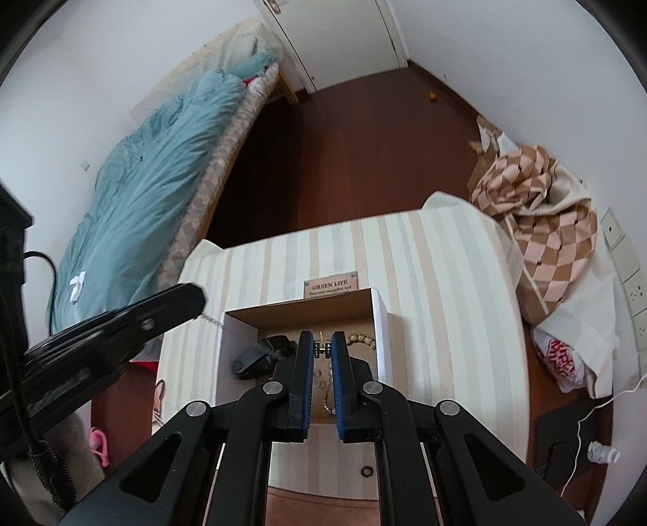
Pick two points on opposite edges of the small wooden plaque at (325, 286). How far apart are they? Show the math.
Physical size: about 7.5 cm
Edge pixels: (303, 291), (358, 280)
Apparent size = sqrt((358 - 303)^2 + (291 - 280)^2) = 56 px
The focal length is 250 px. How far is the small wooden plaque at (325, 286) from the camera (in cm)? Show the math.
Distance from the camera = focal length * physical size / apparent size = 250 * 7.5 / 56 = 33.5 cm
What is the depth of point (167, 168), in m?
0.569
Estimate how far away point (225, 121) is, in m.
0.798
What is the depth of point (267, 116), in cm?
189.2
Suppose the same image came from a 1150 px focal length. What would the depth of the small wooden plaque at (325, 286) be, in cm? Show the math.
Distance from the camera = focal length * physical size / apparent size = 1150 * 7.5 / 56 = 154.0 cm
